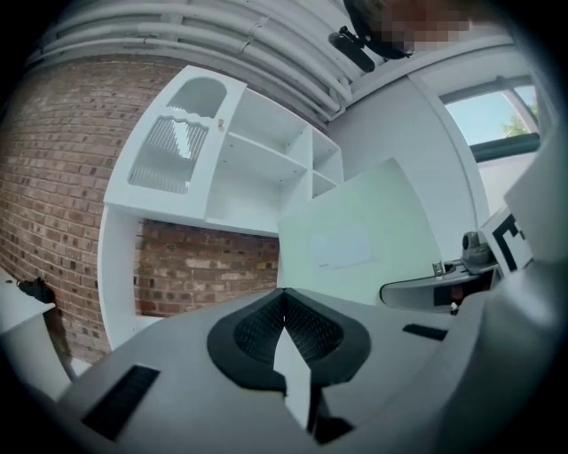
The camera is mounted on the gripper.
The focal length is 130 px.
<question>distance camera the spot at (326,146)
A: 47 centimetres
B: 229 centimetres
C: 136 centimetres
D: 80 centimetres</question>
<answer>D: 80 centimetres</answer>
<question>What distance is the shelf located at (266,168) from the camera at?
A: 104 centimetres
B: 62 centimetres
C: 38 centimetres</question>
<answer>B: 62 centimetres</answer>
<question>Tell me how far into the scene the spot at (241,215) sits, measured from the camera.
A: 66 centimetres
B: 42 centimetres
C: 102 centimetres
D: 27 centimetres</question>
<answer>A: 66 centimetres</answer>
<question>Distance from camera to the spot at (372,266): does it exceed 10 centimetres?
A: Yes
B: No</question>
<answer>A: Yes</answer>
<question>Please tell me the depth of the spot at (284,242) as seen from the camera.
A: 26 centimetres
B: 17 centimetres
C: 12 centimetres</question>
<answer>A: 26 centimetres</answer>
